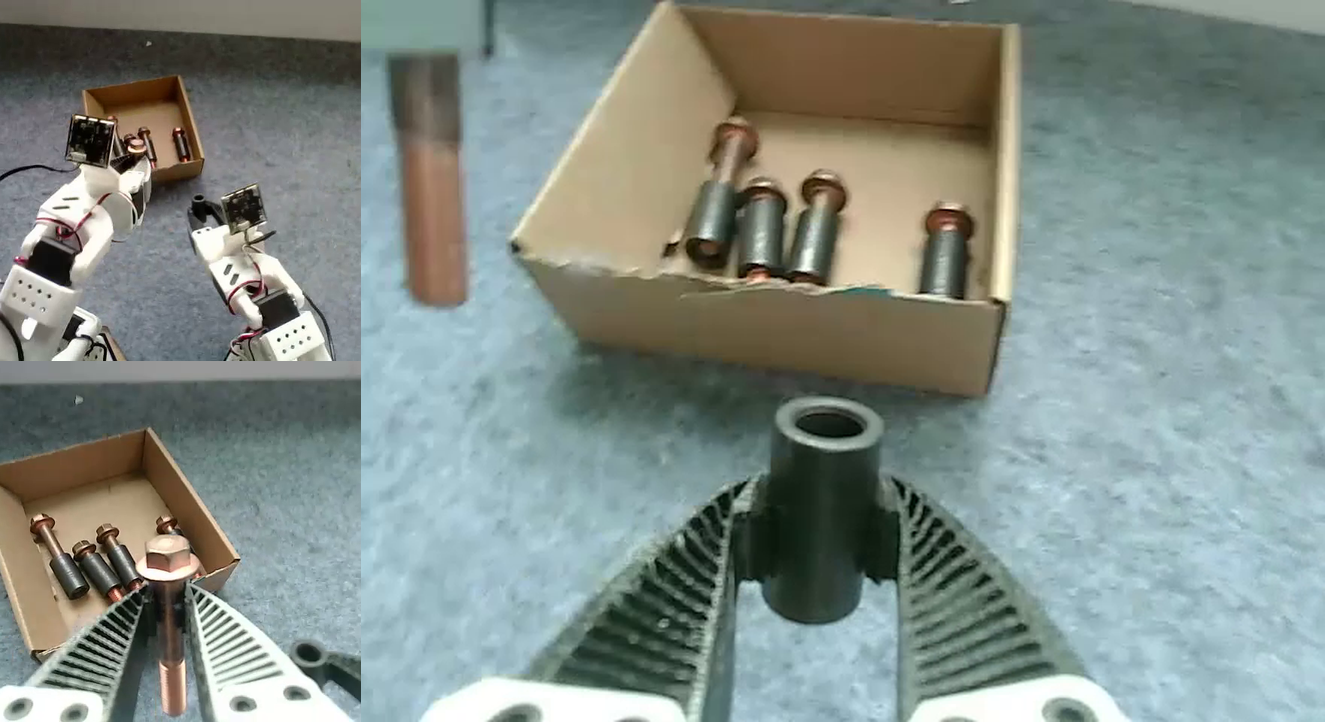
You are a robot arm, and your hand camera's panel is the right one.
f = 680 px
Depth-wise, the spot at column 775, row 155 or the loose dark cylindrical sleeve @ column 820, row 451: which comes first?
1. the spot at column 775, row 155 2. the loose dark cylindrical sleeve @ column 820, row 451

2

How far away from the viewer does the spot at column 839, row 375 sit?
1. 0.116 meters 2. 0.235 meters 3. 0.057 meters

2

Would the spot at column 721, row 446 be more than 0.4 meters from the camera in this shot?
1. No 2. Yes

1

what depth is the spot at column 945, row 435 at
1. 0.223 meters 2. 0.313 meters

1

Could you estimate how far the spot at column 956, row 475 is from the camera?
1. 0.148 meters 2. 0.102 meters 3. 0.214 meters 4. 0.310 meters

3

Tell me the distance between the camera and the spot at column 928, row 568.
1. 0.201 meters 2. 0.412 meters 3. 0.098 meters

3

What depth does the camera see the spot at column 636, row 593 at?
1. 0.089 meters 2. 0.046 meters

1

